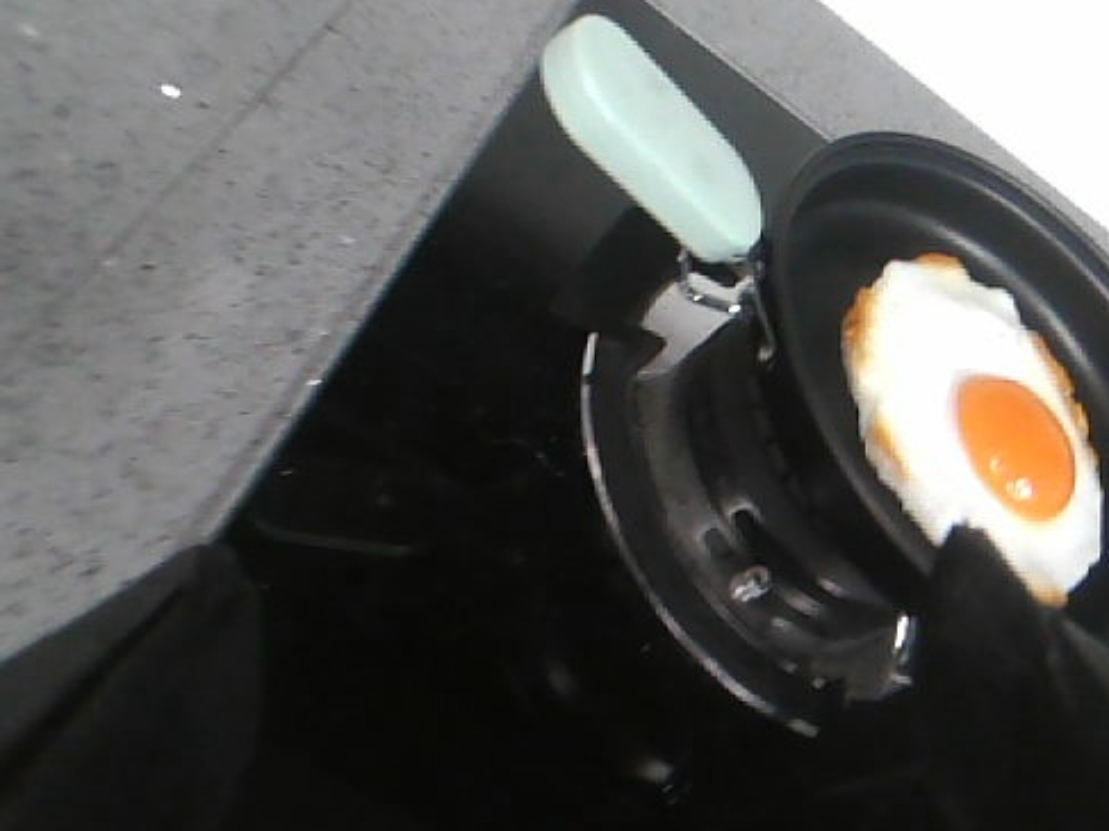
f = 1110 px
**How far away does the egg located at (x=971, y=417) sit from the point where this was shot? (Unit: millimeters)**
305 millimeters

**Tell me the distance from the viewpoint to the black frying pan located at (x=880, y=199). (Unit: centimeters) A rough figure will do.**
35 centimeters

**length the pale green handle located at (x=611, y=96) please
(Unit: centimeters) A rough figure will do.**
6 centimeters

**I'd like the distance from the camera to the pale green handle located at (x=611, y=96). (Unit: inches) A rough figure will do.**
9 inches

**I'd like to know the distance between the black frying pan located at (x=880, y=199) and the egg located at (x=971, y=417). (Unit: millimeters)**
80 millimeters

